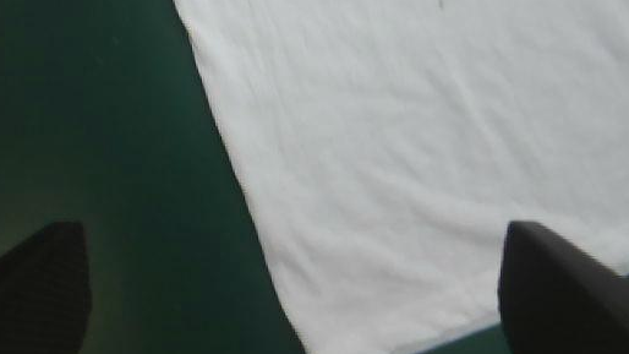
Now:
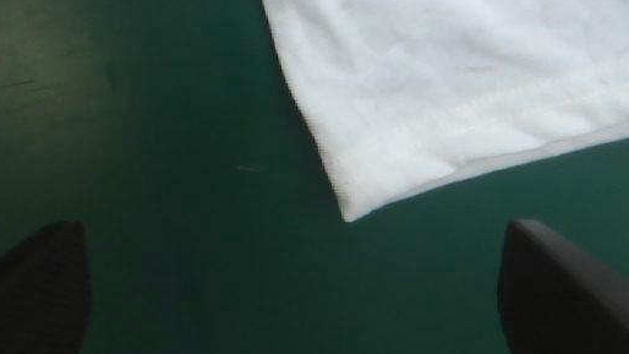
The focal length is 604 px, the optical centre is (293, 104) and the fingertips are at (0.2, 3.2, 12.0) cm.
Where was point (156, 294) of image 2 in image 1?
out of view
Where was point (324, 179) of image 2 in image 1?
out of view
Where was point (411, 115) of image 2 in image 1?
[359, 321]
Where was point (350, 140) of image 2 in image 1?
[323, 339]
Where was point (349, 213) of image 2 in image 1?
out of view
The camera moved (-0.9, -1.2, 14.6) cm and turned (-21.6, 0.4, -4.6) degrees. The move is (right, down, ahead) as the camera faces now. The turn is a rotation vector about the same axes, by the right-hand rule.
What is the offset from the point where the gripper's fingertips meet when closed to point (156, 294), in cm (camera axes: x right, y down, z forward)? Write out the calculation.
Same point in image 1: out of view, so can't triangulate
Depth ~ 19.9 cm
Right of the camera = (x - centre x) * depth / focal length = (156 - 293) * 19.9 / 604 = -4.5 cm
Down from the camera = (y - centre y) * depth / focal length = (294 - 104) * 19.9 / 604 = 6.3 cm
Offset = (right, down, depth) - fingertips = (-4.5, 6.3, 19.9) - (0.2, 3.2, 12.0) = (-4.7, 3.1, 7.9) cm
Between the fingers? no
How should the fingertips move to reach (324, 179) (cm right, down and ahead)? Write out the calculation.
Same point in image 1: out of view, so can't triangulate
Depth ~ 18.9 cm
Right of the camera = (x - centre x) * depth / focal length = (324 - 293) * 18.9 / 604 = 1.0 cm
Down from the camera = (y - centre y) * depth / focal length = (179 - 104) * 18.9 / 604 = 2.3 cm
Offset = (right, down, depth) - fingertips = (1.0, 2.3, 18.9) - (0.2, 3.2, 12.0) = (0.8, -0.9, 6.9) cm
Between the fingers? no
